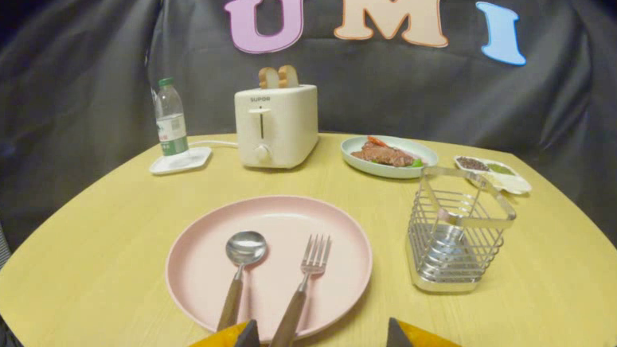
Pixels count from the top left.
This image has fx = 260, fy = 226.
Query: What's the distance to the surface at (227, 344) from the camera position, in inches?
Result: 3.9 in.
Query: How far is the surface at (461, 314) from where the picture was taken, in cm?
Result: 17.3 cm.
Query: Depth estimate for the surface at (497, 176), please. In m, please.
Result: 0.437 m.
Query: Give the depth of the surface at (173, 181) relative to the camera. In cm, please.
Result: 49.1 cm.
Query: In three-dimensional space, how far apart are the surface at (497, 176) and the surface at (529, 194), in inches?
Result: 3.3 in.
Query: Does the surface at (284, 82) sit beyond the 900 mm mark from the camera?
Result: Nope.
